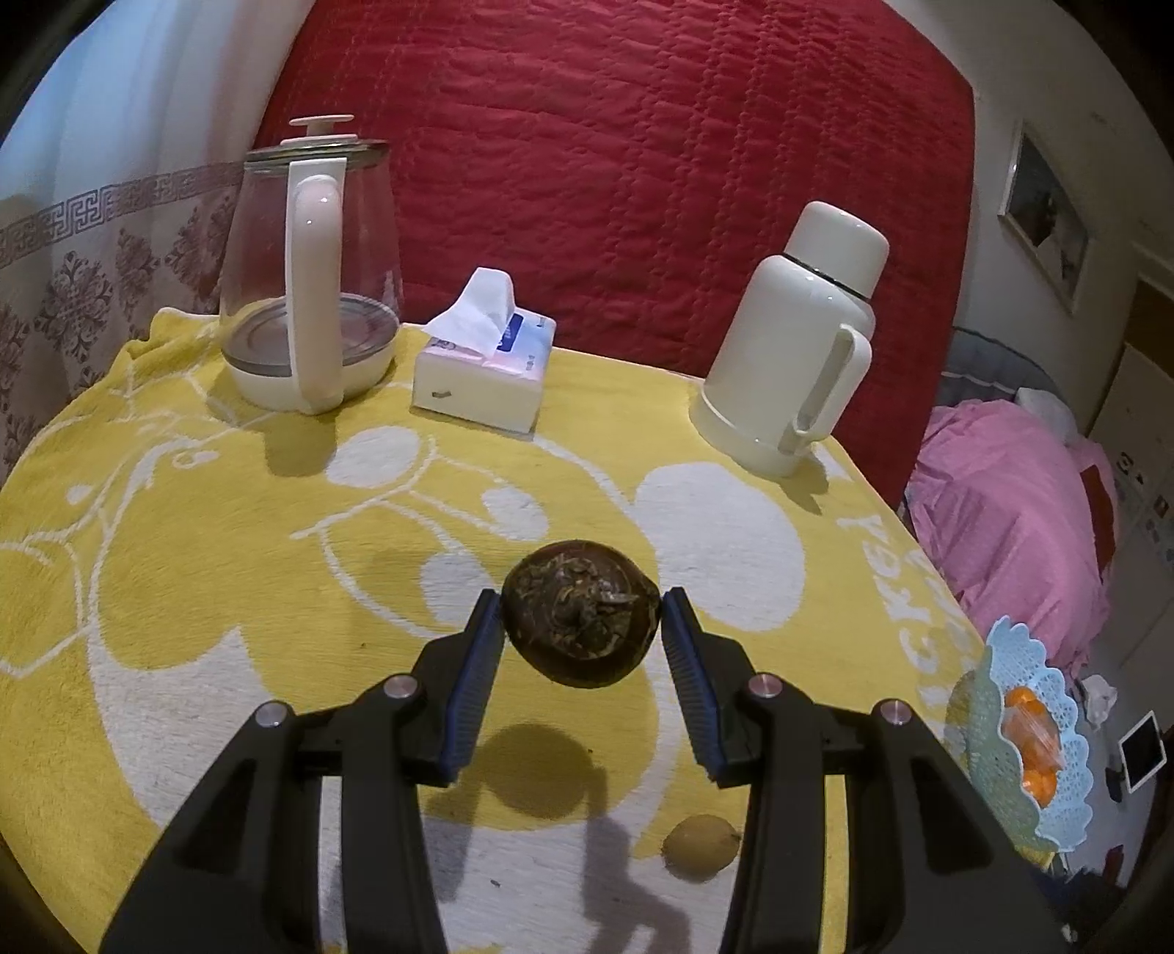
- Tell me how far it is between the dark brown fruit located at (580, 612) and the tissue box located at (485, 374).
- 0.229 m
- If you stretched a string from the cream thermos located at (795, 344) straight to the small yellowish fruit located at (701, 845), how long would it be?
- 0.342 m
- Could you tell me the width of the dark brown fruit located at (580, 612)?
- 0.042 m
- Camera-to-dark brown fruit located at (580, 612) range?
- 0.109 m
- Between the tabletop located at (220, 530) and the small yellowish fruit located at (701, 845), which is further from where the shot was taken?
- the tabletop
